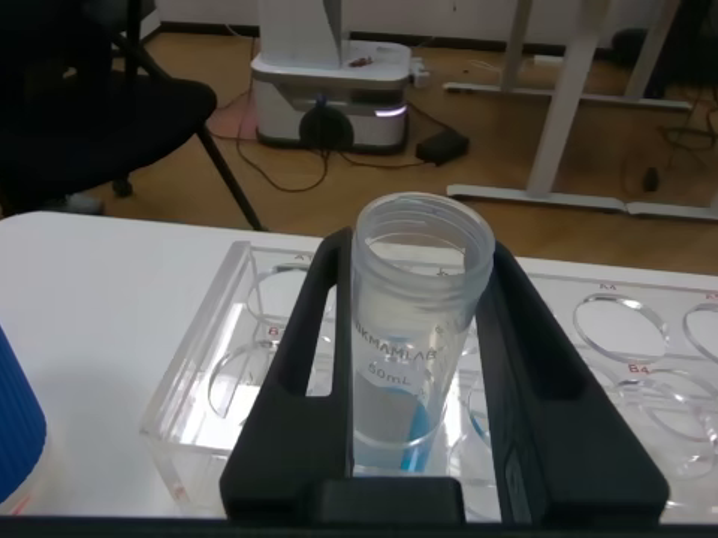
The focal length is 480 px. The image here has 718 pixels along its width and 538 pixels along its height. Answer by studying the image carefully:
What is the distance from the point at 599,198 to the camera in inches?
62.52

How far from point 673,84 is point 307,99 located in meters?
2.056

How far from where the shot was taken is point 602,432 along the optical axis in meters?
0.081

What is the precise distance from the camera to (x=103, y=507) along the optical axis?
0.177 metres

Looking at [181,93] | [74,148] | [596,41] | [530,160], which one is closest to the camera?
[74,148]

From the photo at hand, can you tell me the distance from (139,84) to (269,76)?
59.7cm

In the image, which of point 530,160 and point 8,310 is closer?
point 8,310

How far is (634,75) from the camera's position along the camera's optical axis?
7.223 ft

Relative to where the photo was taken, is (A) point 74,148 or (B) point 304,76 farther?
(B) point 304,76

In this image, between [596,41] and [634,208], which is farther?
[634,208]

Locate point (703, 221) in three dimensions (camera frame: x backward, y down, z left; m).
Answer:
(-1.549, -0.155, -1.133)

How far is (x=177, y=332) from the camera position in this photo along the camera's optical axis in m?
0.238

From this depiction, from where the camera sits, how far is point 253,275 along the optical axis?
0.174m

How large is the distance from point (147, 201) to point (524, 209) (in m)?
1.235

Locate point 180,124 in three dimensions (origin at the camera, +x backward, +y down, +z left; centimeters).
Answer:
(-103.9, -30.9, 38.2)

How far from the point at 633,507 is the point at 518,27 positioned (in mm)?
2405

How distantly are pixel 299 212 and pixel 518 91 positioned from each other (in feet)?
4.667

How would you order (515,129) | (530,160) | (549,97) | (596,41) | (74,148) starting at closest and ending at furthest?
(74,148) < (596,41) < (530,160) < (515,129) < (549,97)

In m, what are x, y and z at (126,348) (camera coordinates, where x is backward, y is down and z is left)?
(-0.230, 0.038, 0.110)

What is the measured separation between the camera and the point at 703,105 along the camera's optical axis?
229.5cm

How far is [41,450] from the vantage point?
0.185 meters

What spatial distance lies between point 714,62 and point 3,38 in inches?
118.15

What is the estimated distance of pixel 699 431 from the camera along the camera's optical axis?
15.9cm
